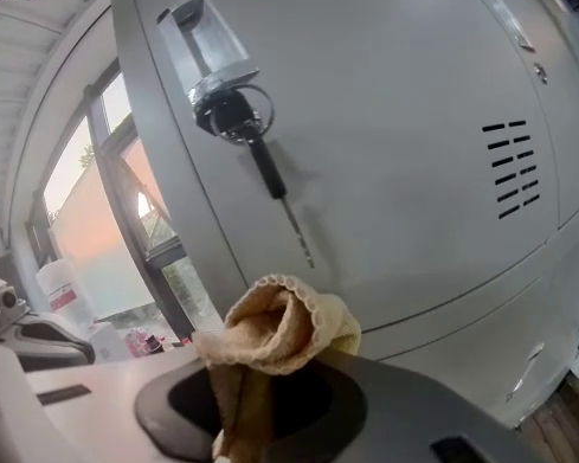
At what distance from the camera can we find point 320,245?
10.0 cm

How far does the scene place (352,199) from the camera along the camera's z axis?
9.4 cm

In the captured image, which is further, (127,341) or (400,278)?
(127,341)

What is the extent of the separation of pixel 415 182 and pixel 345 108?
0.175 ft

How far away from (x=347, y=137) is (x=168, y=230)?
4.511 ft

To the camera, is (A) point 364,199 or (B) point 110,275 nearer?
(A) point 364,199

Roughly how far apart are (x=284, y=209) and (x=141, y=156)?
1334 mm

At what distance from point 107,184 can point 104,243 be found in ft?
1.89

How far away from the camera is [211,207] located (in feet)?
0.33

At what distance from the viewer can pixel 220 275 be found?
0.351 ft

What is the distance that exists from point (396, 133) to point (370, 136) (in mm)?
15

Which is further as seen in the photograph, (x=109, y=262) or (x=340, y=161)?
(x=109, y=262)

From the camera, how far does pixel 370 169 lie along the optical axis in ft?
0.30

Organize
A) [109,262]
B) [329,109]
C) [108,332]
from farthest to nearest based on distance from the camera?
[109,262], [108,332], [329,109]

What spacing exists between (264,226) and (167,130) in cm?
8.8

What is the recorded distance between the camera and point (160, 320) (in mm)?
1336

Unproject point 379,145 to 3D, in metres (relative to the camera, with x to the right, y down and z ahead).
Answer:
(0.048, -0.045, 0.088)

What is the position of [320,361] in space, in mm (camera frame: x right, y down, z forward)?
(16, 57, 68)

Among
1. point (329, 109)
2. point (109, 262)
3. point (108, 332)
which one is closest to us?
point (329, 109)

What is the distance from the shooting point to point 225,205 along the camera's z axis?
9.8 centimetres

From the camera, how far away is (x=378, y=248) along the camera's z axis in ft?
0.32

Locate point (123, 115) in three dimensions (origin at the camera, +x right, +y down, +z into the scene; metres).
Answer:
(-1.080, -0.853, 0.808)

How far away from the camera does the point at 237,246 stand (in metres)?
0.10
